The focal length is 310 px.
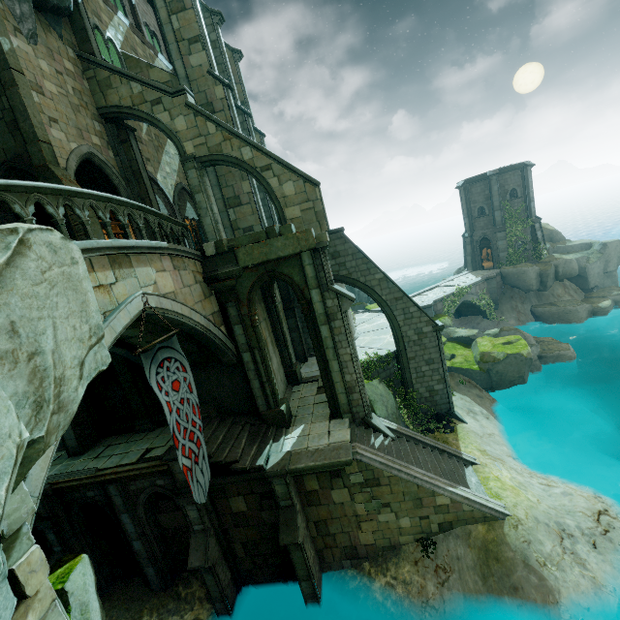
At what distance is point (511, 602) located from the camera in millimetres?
9789

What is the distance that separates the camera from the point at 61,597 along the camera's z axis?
4.91 metres

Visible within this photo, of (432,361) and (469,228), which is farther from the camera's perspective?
(469,228)

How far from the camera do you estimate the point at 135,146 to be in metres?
15.5

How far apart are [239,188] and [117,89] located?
7.16 metres

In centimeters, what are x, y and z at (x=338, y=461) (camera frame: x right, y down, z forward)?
(97, 514, 1050)

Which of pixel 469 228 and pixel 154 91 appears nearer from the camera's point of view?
pixel 154 91

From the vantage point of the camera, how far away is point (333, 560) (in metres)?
12.0

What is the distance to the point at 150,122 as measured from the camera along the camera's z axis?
14859 mm

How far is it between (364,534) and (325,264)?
1018cm

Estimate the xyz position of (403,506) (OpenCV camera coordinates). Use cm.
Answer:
(336, 706, 1116)

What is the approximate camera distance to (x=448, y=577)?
10.6 m

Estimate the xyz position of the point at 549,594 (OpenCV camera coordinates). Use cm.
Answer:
(739, 876, 955)

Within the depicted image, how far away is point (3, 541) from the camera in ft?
11.3

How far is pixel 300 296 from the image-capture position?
12.1 metres

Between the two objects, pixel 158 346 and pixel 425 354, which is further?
pixel 425 354

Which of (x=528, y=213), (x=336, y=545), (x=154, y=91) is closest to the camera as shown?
(x=336, y=545)

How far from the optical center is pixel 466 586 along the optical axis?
10.3m

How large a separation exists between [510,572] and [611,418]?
16.4 m

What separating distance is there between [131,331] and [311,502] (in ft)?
29.2

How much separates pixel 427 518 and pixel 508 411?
1129 cm

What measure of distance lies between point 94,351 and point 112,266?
482cm

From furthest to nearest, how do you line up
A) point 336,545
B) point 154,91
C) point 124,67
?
point 124,67 > point 154,91 > point 336,545
